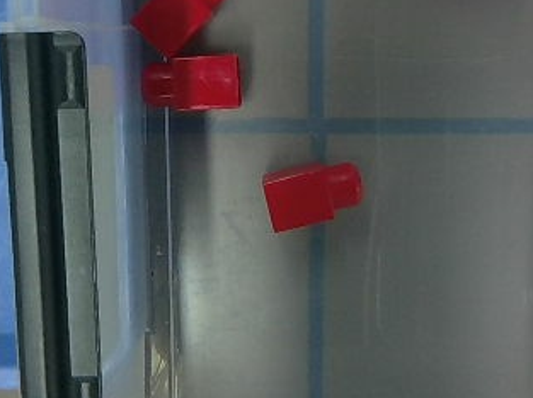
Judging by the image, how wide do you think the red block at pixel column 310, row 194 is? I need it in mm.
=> Approximately 34 millimetres.
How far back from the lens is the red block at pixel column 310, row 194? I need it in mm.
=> Approximately 454 millimetres.
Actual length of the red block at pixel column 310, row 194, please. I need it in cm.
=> Approximately 5.7 centimetres.
